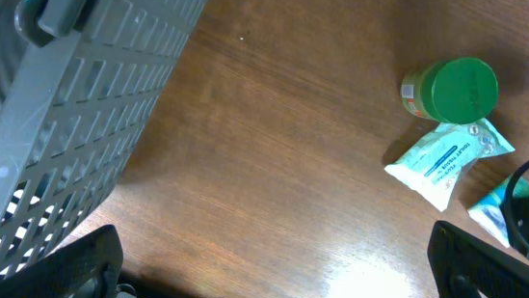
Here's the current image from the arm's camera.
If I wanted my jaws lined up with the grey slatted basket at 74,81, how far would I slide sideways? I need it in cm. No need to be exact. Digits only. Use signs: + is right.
-11

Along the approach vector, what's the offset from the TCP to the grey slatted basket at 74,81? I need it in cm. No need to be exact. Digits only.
9

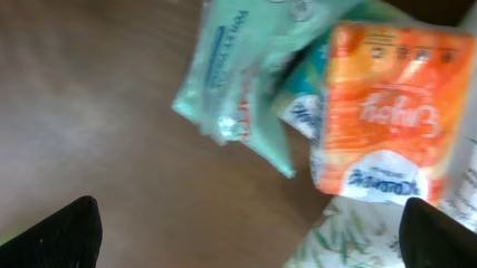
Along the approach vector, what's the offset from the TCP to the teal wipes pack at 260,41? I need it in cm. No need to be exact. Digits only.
8

